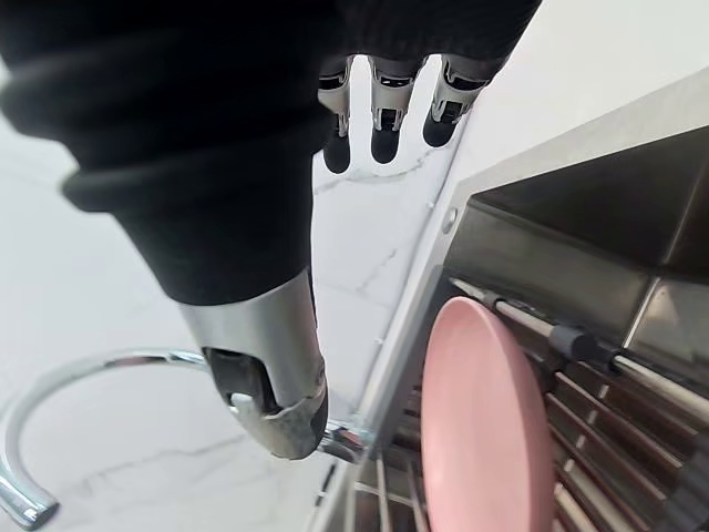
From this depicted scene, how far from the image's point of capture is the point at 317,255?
0.499m

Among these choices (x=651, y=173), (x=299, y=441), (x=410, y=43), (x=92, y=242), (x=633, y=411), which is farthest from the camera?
(x=92, y=242)

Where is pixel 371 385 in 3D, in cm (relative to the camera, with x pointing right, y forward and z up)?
(3.8, 50.1, -15.9)

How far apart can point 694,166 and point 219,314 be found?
15.6 cm

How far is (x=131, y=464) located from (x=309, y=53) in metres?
0.602

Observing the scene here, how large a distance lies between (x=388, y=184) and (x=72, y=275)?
449 millimetres

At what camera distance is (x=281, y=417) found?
0.082 metres

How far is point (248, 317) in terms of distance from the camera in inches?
2.47

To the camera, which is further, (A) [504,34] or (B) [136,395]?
(B) [136,395]

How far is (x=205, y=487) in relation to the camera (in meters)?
0.501

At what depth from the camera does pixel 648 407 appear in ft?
0.535

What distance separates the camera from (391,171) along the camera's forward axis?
1.618 ft

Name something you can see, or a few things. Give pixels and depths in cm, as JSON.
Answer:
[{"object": "dark ribbed cover", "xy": [188, 133], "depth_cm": 4.0}]

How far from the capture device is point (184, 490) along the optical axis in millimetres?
496

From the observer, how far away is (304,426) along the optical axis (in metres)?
0.087

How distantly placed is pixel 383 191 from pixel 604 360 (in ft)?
1.318

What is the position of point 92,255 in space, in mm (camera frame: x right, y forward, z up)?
(-337, 445, 31)
